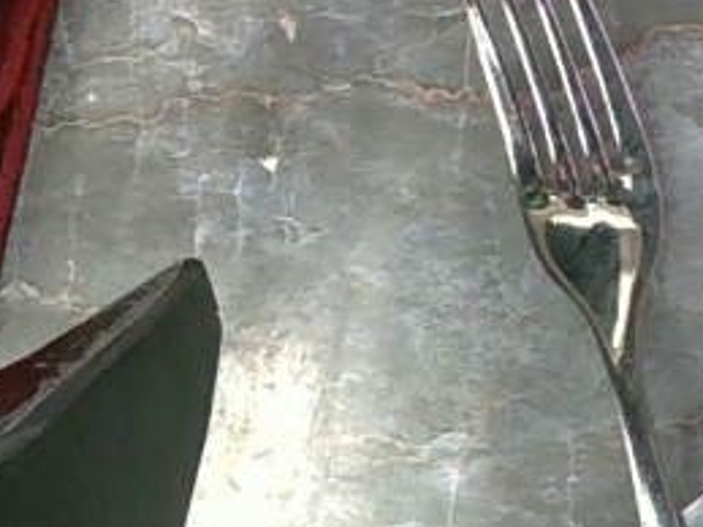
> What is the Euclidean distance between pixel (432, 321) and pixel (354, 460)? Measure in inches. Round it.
1 inch.
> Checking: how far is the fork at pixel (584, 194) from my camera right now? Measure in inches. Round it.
7 inches.
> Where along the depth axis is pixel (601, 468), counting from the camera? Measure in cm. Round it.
19 centimeters.
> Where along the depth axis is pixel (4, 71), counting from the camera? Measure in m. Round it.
0.22 meters.
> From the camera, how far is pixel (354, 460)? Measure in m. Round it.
0.21 meters.
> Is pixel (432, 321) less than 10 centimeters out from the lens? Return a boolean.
False
